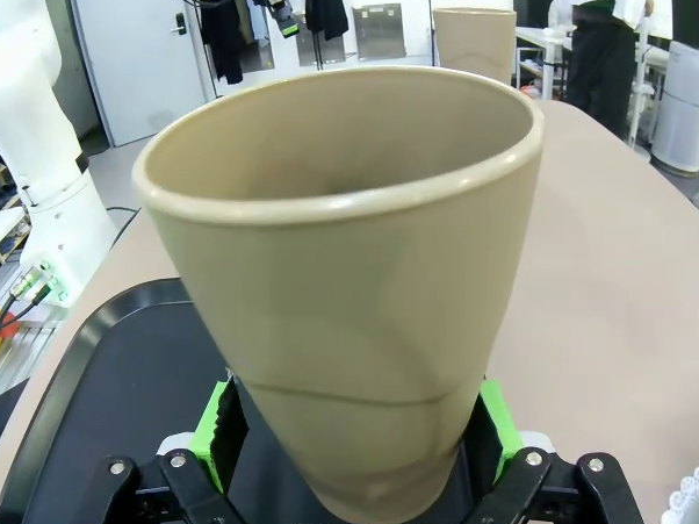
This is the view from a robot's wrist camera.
Estimate how far from the lens point (353, 446) is. (Unit: meters) Answer in JSON.
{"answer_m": 0.10}
Estimate depth: point (624, 110). (Unit: meters) Answer in JSON.
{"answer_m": 1.56}
Please report the distance between the lens and point (96, 99). (Unit: meters) Answer in JSON.
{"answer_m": 3.32}
Let me know whether point (51, 409) is farther from the camera than 0.1 m. Answer in JSON.
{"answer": true}
Is point (613, 7) or is point (661, 160) the farther one from the camera? Answer in JSON.
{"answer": "point (661, 160)"}
